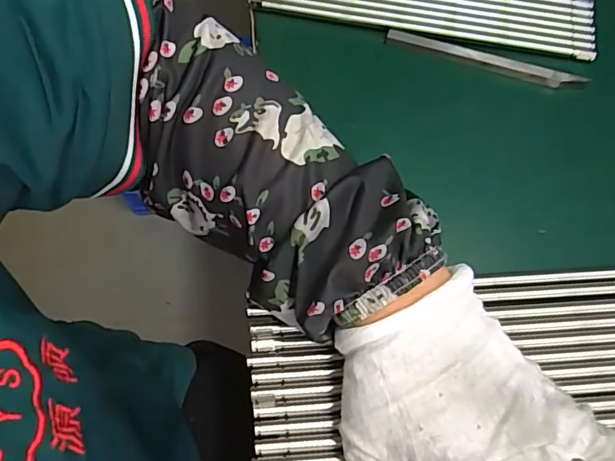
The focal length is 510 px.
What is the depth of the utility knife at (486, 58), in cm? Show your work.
Opposite edges: (386, 36), (581, 86)
Actual size parallel to the image plane ≈ 13.7 cm
Size in the image = √((581 − 386)² + (86 − 36)²) = 201 px
Distance = focal length × actual size ÷ size in the image = 510 × 13.7 ÷ 201 = 34.8 cm
